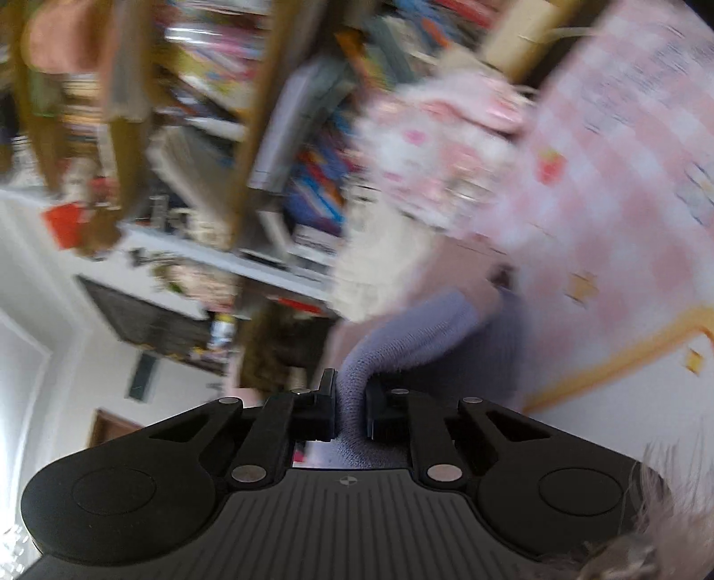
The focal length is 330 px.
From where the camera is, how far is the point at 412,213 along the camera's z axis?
1.598ft

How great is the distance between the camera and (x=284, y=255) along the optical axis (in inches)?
29.55

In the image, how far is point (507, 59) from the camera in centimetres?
29.6

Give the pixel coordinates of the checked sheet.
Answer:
[625, 156]

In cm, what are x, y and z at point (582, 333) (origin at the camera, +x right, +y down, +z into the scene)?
(17.1, 2.5, 19.5)

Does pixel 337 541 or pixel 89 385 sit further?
pixel 89 385

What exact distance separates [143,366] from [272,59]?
118.43 inches

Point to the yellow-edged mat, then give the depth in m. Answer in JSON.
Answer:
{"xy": [625, 357], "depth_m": 0.153}

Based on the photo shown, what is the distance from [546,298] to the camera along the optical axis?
0.791 ft

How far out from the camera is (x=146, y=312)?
6.315ft

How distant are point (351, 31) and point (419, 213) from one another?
0.30 metres

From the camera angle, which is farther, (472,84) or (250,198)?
(250,198)

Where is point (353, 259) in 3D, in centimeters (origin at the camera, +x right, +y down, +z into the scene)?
(1.7, -7.2, 63.9)

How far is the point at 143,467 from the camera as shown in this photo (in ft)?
0.17

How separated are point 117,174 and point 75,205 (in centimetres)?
21.7

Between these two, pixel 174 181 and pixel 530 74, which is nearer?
pixel 530 74

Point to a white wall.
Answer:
(35,290)

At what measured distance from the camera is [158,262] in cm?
105.1

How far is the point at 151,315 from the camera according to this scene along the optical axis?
1946 mm

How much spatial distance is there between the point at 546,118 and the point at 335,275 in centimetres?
49.7
